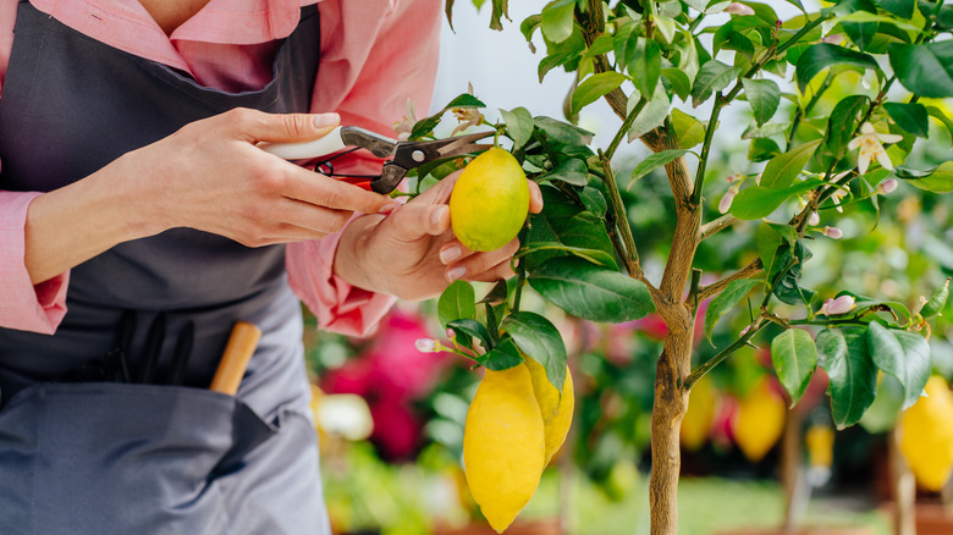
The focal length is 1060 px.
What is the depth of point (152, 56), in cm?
89.9
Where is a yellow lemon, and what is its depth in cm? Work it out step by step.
Location: (552, 406)
Opposite edges: (532, 357), (558, 448)
Size in the image = sqrt((558 - 532)^2 + (448 - 357)^2) = 95 px
Physical size ≈ 7.0 cm
Distance = focal length * physical size / size in the image = 1060 * 7.0 / 95 = 78.1 cm
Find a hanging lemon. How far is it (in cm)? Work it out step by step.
Location: (503, 445)
Opposite edges: (499, 531), (507, 369)
Size in the image = sqrt((507 - 499)^2 + (531 - 369)^2) = 162 px
Physical size ≈ 11.2 cm
Distance = focal length * physical size / size in the image = 1060 * 11.2 / 162 = 73.3 cm
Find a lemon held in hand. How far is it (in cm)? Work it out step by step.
Location: (489, 200)
Opposite edges: (477, 249), (502, 149)
Size in the image = sqrt((502 - 477)^2 + (249 - 149)^2) = 103 px
Physical size ≈ 7.1 cm
Distance = focal length * physical size / size in the image = 1060 * 7.1 / 103 = 73.1 cm
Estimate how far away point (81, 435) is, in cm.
93.7
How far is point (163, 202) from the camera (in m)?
0.800
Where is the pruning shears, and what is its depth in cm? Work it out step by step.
Location: (378, 148)
Opposite edges: (258, 145), (490, 145)
Size in the image = 490 - 258 = 232 px
Physical size ≈ 17.7 cm
Distance = focal length * physical size / size in the image = 1060 * 17.7 / 232 = 80.9 cm
